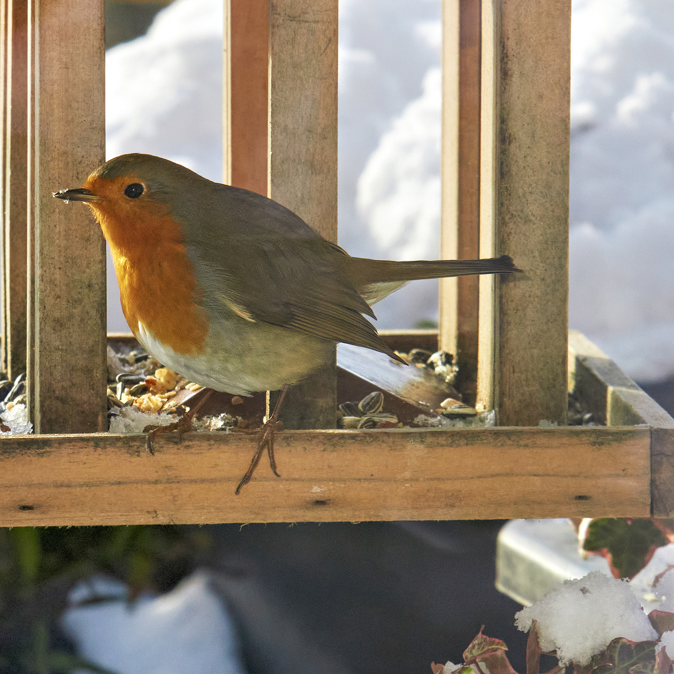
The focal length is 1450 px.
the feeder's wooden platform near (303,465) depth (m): 0.42
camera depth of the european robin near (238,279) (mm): 422
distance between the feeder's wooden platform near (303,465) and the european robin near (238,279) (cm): 6
